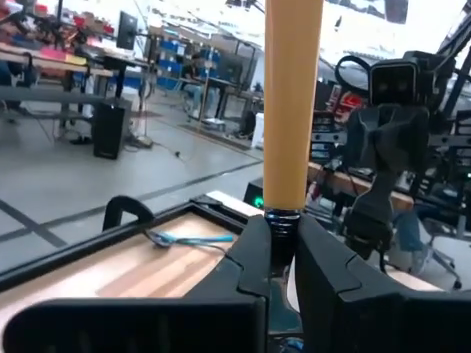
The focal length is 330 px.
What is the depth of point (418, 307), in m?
0.040
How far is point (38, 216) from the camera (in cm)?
216.5
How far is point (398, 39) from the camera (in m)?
4.668
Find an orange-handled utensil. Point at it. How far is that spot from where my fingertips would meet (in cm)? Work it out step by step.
Where the fingertips would meet: pixel (280, 232), depth ≈ 11.0 cm
Orange-handled utensil: pixel (292, 98), depth ≈ 9.1 cm
Forward = object depth - fingertip depth = 9.1 - 11.0 = -1.9 cm
Right of the fingertips ≈ 0.2 cm
Down from the fingertips ≈ -4.1 cm
Distance = sqrt(forward^2 + right^2 + down^2) = sqrt((-1.9)^2 + 0.2^2 + (-4.1)^2) = 4.5 cm
